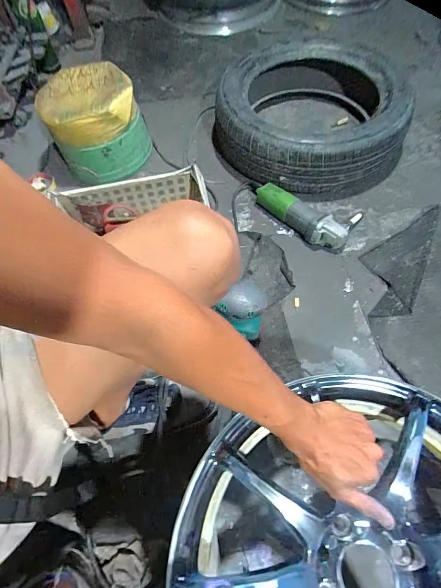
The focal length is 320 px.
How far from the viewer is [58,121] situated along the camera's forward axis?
2.584 feet

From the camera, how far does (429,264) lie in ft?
2.406

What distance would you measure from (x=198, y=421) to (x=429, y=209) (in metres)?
0.748

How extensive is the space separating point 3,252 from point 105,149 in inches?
31.15

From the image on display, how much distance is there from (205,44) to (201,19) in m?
0.192

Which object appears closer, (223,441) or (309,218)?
(223,441)

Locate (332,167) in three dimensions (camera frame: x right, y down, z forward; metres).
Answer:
(0.264, -0.299, 0.766)

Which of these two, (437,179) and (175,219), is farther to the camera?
(437,179)

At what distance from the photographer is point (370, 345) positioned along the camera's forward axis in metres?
0.656

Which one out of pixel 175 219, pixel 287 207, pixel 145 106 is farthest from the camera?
pixel 145 106

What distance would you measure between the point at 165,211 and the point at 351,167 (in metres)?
0.638

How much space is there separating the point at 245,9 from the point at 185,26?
279mm

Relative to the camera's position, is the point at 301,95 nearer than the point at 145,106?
Yes

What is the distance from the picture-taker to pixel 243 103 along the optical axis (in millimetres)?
833

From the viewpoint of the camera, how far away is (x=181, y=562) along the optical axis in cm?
35.2

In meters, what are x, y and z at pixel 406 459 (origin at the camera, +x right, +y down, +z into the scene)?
(0.218, 0.194, 0.381)

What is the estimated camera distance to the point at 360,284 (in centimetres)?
72.6

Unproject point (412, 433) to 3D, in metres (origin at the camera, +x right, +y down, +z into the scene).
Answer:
(0.229, 0.167, 0.387)

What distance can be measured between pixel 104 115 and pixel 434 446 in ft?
2.978

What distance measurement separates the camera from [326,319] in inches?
27.18

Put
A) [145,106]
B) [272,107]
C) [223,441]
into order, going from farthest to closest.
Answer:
[145,106], [272,107], [223,441]

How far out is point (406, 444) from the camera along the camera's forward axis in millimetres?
387

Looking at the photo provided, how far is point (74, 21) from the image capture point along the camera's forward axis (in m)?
1.238
